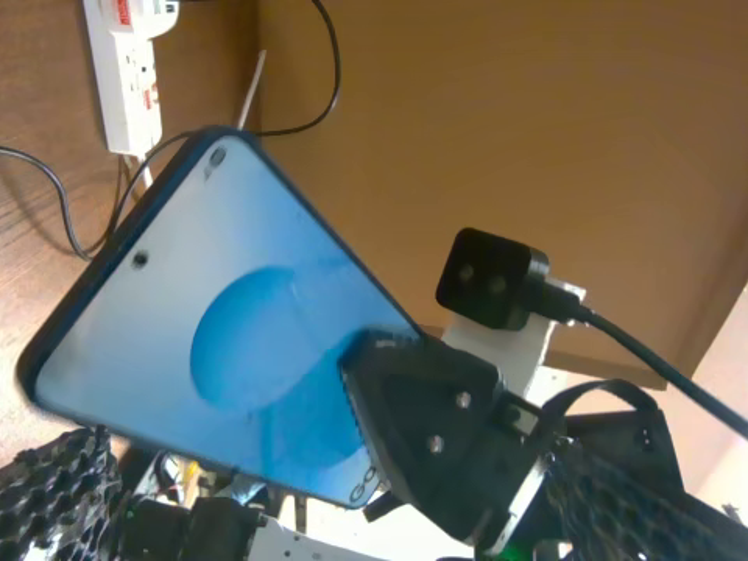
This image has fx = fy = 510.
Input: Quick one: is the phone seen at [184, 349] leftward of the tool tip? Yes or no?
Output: yes
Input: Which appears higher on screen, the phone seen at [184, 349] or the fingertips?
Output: the phone seen at [184, 349]
